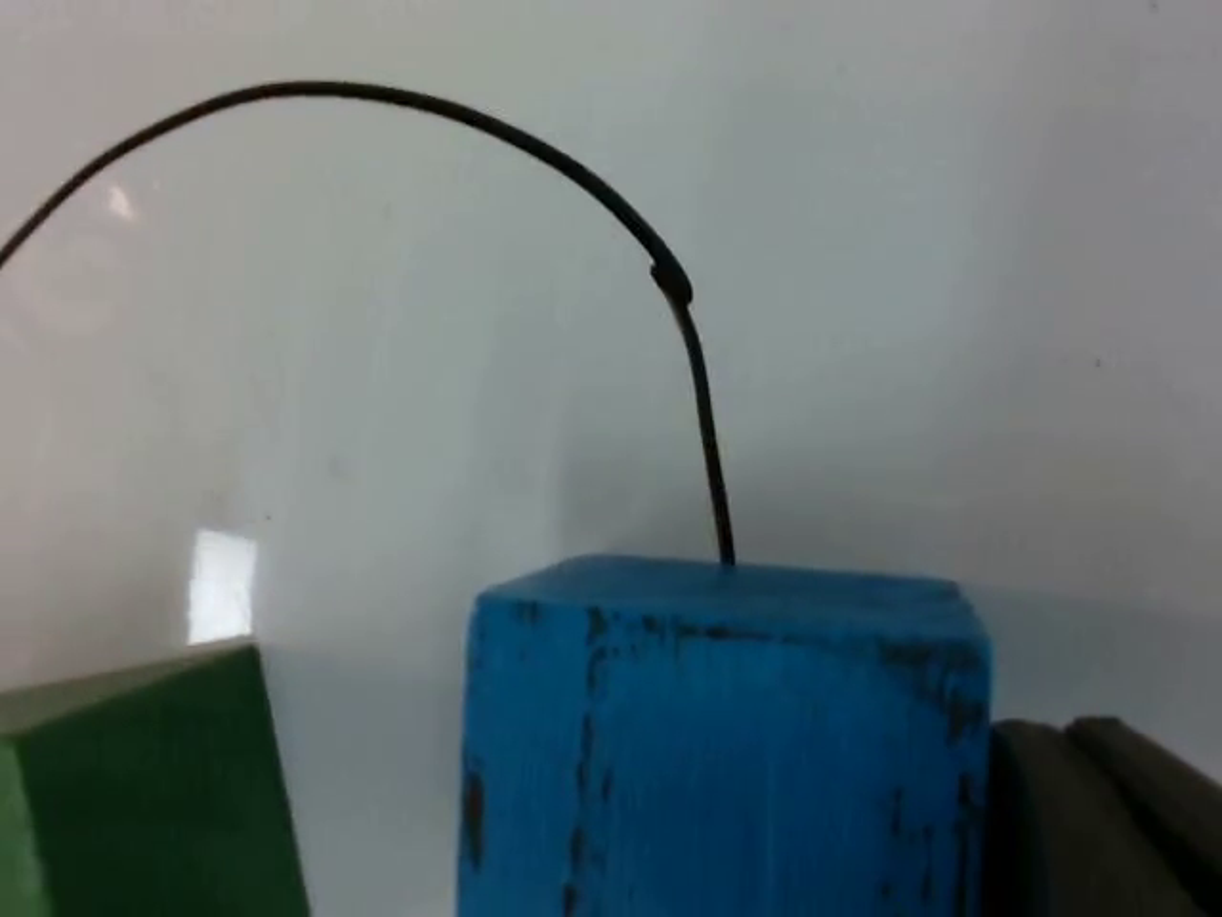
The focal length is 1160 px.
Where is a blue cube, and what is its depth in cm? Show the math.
Pixel: (707, 740)
Edge pixels: (466, 736), (988, 736)
Span in the image = 988 - 466 = 522 px
Real span: about 4.8 cm
Distance = focal length * real span / span in the image = 1160 * 4.8 / 522 = 10.7 cm
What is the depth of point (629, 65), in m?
0.17
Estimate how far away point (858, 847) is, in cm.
10.2
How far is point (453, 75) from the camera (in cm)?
17.5
